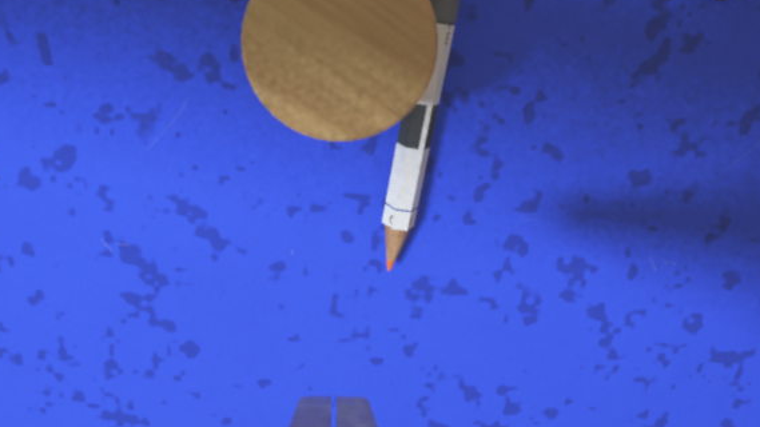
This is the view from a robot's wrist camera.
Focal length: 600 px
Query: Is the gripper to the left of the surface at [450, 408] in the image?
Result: Yes
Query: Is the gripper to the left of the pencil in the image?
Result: Yes
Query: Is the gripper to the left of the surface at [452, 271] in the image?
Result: Yes
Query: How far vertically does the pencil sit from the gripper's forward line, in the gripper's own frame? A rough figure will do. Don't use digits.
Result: Up: two centimetres
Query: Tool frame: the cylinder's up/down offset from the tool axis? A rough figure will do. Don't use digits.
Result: Up: six centimetres
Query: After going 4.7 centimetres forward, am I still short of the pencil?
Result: Yes
